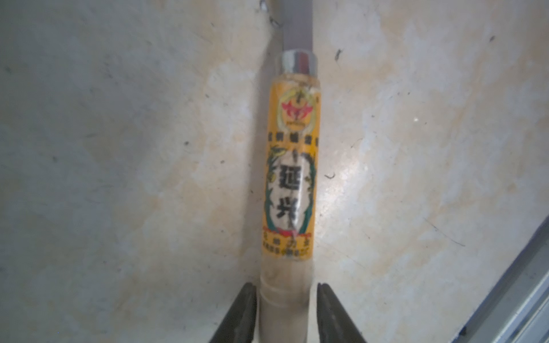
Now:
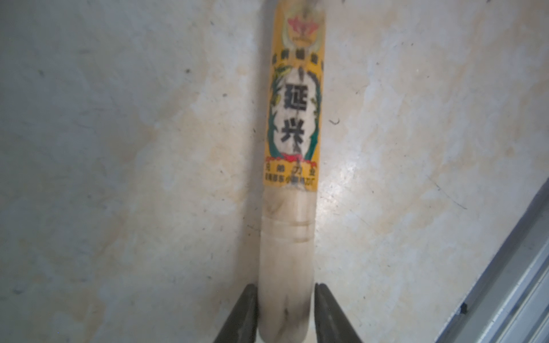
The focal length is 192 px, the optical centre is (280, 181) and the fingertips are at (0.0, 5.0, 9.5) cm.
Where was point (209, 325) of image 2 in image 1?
out of view
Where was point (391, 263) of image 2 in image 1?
[387, 301]
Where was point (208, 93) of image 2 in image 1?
[206, 162]
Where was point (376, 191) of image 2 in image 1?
[372, 237]
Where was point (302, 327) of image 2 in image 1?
out of view
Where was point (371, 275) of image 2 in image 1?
[368, 312]
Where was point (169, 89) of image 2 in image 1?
[170, 161]
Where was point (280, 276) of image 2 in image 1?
[277, 335]
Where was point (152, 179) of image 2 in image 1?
[160, 243]
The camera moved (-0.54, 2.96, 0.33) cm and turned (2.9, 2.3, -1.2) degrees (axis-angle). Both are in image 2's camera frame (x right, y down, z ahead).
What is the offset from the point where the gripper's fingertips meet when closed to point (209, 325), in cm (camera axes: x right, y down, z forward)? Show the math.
Match in image 1: out of view, so can't triangulate
Estimated depth ≈ 9.0 cm
Right of the camera ≈ -3.4 cm
Down from the camera ≈ 6.4 cm
Offset = (right, down, depth) − fingertips = (-3.4, 6.4, 9.0) − (0.0, 5.0, 9.5) = (-3.4, 1.4, -0.5) cm
Would the fingertips close on that exact spot? maybe
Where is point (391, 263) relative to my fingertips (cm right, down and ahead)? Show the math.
Match in image 1: (387, 301)
Lens distortion: small
Without the rotation = (387, 301) rotated by (-2.9, -2.3, 1.2) degrees = (378, 314)
Parallax in y = 314 − 263 = 51 px
Pixels from centre = 314 − 181 = 133 px
Depth = (focal length × move down − pixels from centre × move ahead) / parallax = (192 × 2.96 − 133 × 0.33) / 51 = (568.32 − 43.89) / 51 = 524.43 / 51 = 10.3 cm
Right of the camera ≈ 5.9 cm
Down from the camera ≈ 4.1 cm
Offset = (right, down, depth) − fingertips = (5.9, 4.1, 10.3) − (0.0, 5.0, 9.5) = (5.9, -0.9, 0.8) cm
Would the fingertips close on that exact spot? no
